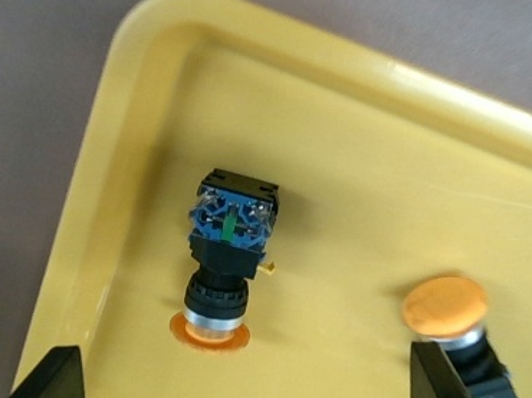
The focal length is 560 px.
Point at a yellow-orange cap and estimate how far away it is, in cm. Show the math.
Location: (445, 306)
Edges: (403, 307), (486, 307)
Size in pixels = 486 − 403 = 83 px
True size ≈ 3.6 cm
Depth = focal length × true size ÷ size in pixels = 560 × 3.6 ÷ 83 = 24.3 cm
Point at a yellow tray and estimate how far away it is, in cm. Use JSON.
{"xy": [413, 177], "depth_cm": 25.9}
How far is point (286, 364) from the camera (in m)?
0.29
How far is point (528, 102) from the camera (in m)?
0.24
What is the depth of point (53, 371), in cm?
13.2
